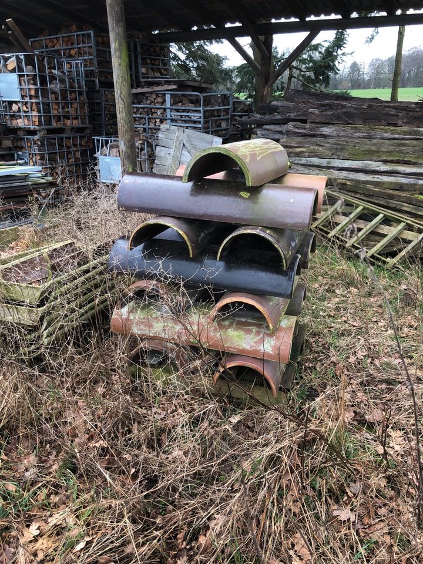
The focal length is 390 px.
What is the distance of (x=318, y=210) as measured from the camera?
10.3ft

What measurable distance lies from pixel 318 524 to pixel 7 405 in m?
2.26

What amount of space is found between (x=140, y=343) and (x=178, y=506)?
46.0 inches

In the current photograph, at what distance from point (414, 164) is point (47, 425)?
6707 mm

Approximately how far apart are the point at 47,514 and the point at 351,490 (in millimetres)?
1892

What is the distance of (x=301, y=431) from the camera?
2506mm

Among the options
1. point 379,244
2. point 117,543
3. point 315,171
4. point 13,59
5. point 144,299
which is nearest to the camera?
point 117,543

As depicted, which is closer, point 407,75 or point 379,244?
point 379,244

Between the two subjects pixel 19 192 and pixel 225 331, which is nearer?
pixel 225 331

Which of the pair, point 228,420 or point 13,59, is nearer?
point 228,420

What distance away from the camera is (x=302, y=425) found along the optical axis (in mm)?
2365

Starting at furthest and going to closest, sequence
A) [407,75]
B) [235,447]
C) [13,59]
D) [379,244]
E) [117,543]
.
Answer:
[407,75]
[13,59]
[379,244]
[235,447]
[117,543]

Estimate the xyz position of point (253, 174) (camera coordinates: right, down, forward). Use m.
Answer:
(0.27, -0.69, 2.46)

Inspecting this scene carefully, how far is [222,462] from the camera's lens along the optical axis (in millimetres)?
2570

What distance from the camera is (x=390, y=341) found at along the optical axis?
12.6 ft

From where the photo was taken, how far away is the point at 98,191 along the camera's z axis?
6.27 m

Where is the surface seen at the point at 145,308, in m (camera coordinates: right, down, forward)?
(-0.52, 0.21, 3.06)

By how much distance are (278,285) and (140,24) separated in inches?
451

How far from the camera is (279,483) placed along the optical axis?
7.72ft

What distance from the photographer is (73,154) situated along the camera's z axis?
33.4 feet

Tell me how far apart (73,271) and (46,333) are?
0.62 metres

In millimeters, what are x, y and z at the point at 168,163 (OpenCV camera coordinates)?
(-1029, -2873, 9305)

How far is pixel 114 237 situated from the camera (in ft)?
14.4
